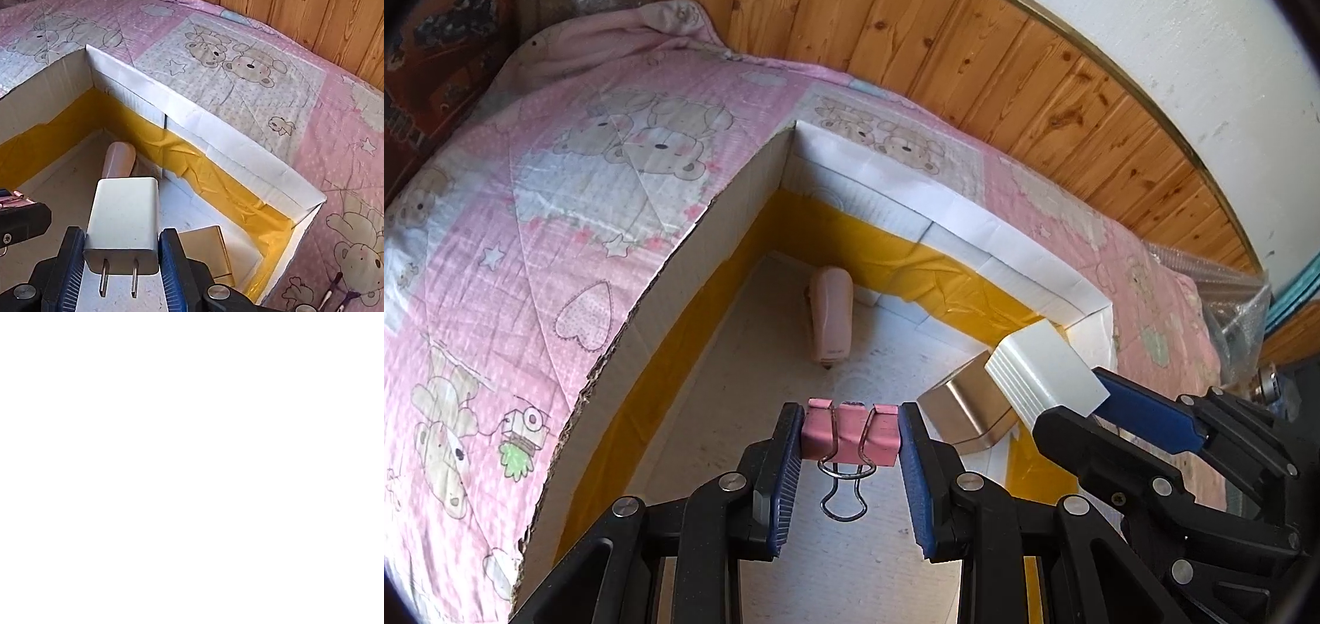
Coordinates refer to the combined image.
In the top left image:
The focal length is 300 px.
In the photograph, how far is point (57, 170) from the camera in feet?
0.913

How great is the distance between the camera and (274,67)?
1.430 ft

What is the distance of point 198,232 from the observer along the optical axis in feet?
0.743

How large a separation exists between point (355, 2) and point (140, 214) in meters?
0.469

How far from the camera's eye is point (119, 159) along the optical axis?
0.262 m

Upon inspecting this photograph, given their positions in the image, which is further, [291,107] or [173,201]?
[291,107]

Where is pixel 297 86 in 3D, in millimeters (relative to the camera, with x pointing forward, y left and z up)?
(418, -162, 102)

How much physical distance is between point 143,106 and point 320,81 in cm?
32.2

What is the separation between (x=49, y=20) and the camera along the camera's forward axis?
0.443m

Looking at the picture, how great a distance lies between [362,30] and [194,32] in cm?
29.2

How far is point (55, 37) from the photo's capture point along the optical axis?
42.0 cm

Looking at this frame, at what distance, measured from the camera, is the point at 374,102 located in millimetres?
420

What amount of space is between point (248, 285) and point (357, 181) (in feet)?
0.647

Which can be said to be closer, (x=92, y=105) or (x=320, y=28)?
(x=92, y=105)

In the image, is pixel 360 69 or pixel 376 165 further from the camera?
pixel 360 69

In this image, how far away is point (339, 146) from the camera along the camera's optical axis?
359 millimetres

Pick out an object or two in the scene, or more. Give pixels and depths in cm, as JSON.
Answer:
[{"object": "box", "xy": [217, 131], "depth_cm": 20.3}, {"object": "pink bear-print quilt", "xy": [242, 63], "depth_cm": 43.3}, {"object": "white plug adapter", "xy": [124, 218], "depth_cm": 11.6}]

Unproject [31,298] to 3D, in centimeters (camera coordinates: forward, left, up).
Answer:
(6.5, 4.1, -3.9)
